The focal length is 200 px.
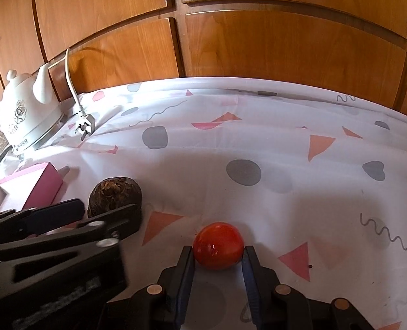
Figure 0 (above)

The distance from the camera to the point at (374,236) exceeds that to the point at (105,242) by 0.04 m.
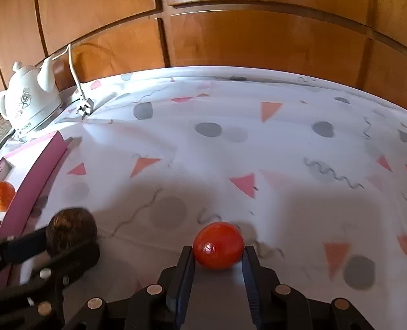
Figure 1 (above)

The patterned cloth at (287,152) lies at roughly 0.19 m from the camera.
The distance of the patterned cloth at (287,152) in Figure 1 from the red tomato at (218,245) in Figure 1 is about 0.13 m.
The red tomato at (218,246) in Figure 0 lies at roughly 0.10 m from the camera.
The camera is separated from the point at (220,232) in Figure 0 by 0.11 m.
